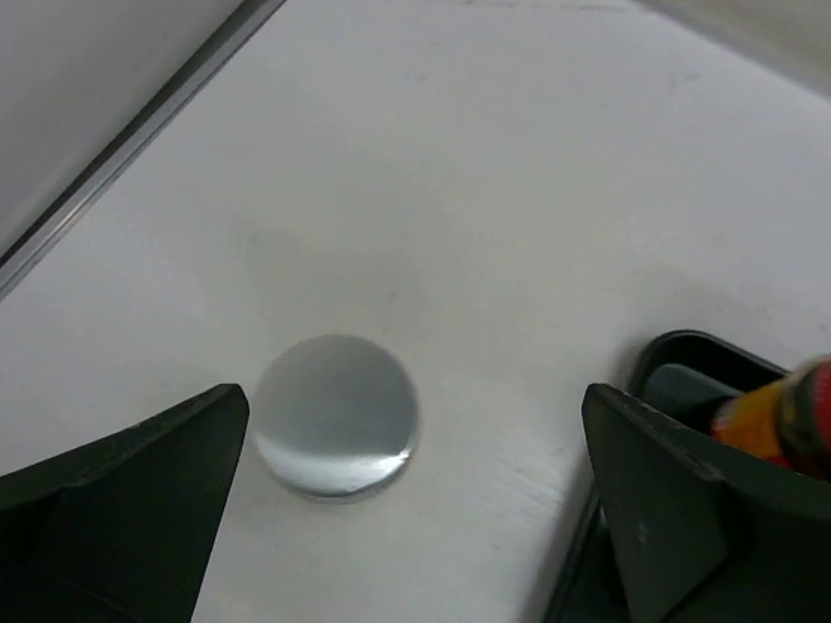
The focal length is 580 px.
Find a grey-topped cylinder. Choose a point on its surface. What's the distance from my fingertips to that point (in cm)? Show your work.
Where the fingertips would meet: pixel (412, 399), depth: about 14.9 cm
Grey-topped cylinder: pixel (335, 417), depth: about 34.6 cm
Ahead = object depth - fingertip depth = 34.6 - 14.9 = 19.7 cm
Right of the fingertips: about -5.2 cm
Down from the fingertips: about 3.3 cm
Straight-line distance = sqrt(ahead^2 + right^2 + down^2) = sqrt(19.7^2 + (-5.2)^2 + 3.3^2) = 20.6 cm
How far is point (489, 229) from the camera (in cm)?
39.9
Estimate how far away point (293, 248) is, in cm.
38.0
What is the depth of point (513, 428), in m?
0.355
